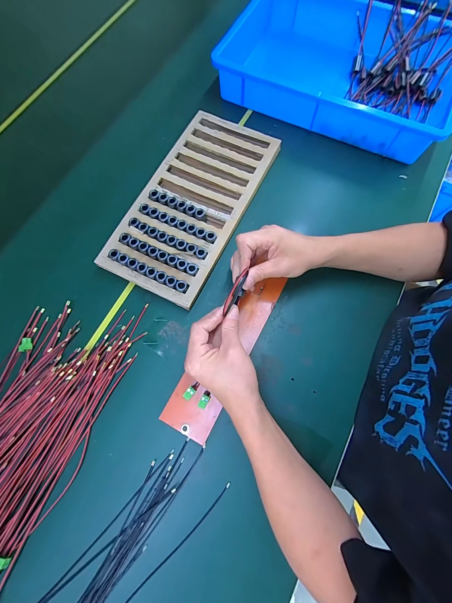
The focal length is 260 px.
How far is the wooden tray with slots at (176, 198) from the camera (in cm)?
46.0
